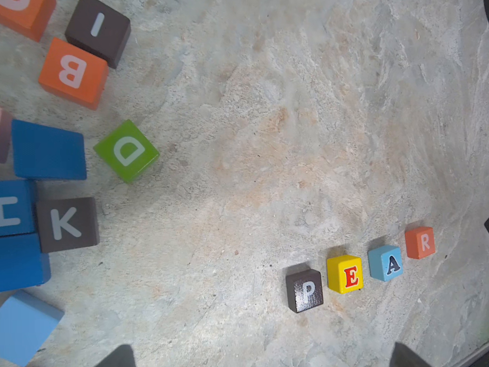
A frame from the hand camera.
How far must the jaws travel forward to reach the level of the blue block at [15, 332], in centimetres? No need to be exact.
4 centimetres.
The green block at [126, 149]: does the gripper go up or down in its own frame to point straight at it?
Up.
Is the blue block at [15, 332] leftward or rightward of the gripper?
Left.
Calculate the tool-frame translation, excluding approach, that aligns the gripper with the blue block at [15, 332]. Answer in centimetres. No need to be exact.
Left by 14 centimetres / down by 4 centimetres.
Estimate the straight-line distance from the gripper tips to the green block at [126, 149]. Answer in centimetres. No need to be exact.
15 centimetres.
